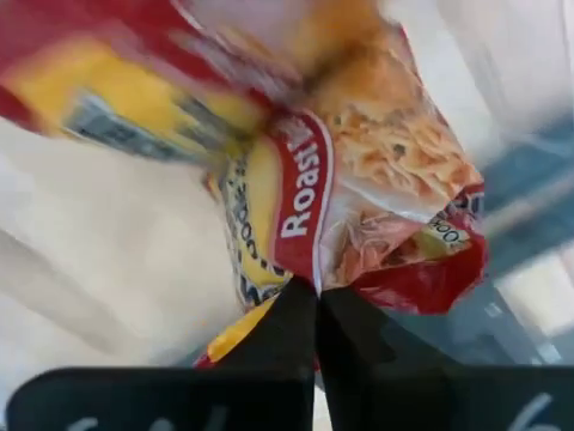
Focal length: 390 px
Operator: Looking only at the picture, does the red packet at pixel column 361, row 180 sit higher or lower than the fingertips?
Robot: Higher.
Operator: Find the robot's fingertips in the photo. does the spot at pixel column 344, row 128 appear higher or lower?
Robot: Higher.
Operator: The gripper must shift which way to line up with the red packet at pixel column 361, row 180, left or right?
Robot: Right.
